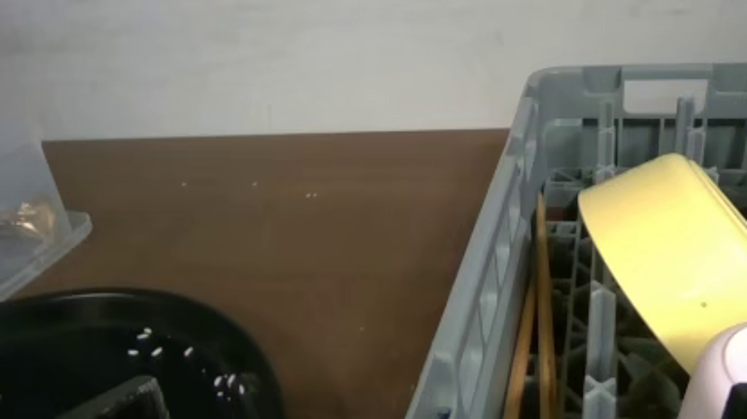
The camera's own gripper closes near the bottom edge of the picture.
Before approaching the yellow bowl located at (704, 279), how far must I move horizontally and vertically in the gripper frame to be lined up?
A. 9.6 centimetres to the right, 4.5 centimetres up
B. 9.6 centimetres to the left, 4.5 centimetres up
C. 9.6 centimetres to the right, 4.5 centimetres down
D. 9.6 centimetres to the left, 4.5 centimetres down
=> C
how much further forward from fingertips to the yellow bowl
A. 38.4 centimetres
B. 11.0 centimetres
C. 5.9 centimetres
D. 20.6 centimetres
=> B
